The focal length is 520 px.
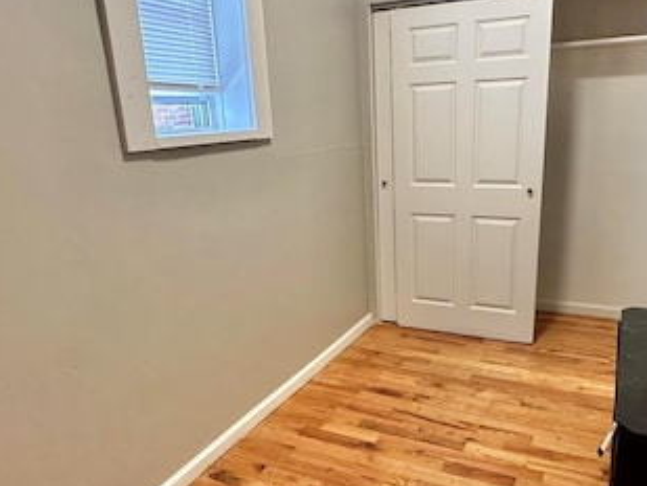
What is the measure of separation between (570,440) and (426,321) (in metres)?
1.34

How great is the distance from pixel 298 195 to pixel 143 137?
97 cm

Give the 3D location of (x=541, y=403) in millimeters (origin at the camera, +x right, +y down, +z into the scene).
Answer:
(1030, 758, 2307)

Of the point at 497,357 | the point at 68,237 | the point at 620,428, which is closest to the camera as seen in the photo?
the point at 620,428

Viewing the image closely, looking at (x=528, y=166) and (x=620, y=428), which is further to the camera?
(x=528, y=166)

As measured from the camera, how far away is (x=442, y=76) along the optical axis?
2.89 meters

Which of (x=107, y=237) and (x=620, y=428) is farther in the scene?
(x=107, y=237)

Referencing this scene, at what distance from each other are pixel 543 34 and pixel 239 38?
1.53 meters

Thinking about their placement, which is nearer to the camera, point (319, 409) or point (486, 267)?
point (319, 409)

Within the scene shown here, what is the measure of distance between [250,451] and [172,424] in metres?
0.40

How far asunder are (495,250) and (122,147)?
2.11 meters

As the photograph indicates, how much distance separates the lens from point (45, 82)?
1456 mm

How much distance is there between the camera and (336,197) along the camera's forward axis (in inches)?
114

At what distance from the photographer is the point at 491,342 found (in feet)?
9.93

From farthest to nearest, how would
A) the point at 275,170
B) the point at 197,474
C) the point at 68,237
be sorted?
the point at 275,170, the point at 197,474, the point at 68,237

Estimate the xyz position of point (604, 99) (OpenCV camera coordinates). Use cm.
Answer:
(168, -84, 301)

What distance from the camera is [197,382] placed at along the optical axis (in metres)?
2.01

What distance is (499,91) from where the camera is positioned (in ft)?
9.08

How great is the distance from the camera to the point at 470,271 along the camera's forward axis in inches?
120

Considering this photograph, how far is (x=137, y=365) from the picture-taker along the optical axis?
69.2 inches

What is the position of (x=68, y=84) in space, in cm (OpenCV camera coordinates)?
(-69, -42, 151)

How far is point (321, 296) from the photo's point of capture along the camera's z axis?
9.25 feet

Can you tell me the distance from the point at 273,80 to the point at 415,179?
3.71ft
